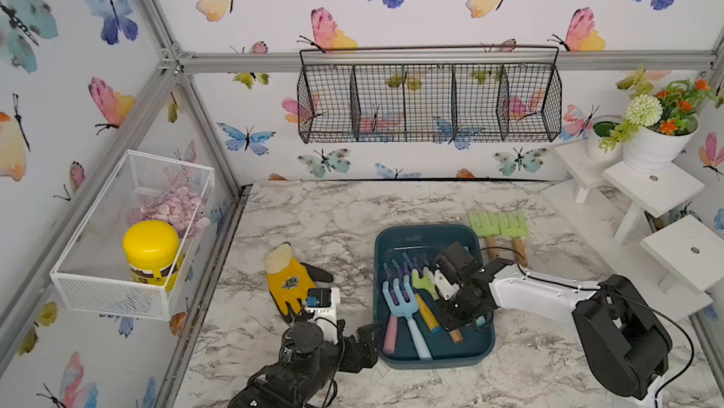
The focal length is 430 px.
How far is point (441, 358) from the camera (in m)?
0.90
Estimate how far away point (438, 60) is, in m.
0.93
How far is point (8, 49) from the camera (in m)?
0.61
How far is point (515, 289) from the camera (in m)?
0.66
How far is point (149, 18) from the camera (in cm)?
85.9
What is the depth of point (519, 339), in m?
0.95
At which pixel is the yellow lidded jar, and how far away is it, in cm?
(151, 245), 64.5 cm
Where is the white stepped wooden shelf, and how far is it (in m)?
(669, 264), 0.882 m
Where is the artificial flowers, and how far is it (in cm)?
(674, 110), 84.3 cm
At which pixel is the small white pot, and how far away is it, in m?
(598, 127), 1.043 m
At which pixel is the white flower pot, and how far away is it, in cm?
(651, 150), 89.4 cm
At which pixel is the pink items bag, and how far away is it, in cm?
(183, 208), 70.5 cm
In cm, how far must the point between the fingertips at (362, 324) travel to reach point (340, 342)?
10.7
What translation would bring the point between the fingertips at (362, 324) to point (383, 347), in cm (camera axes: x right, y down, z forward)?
2.9, 7.3, 11.0
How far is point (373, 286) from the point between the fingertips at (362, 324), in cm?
16.1
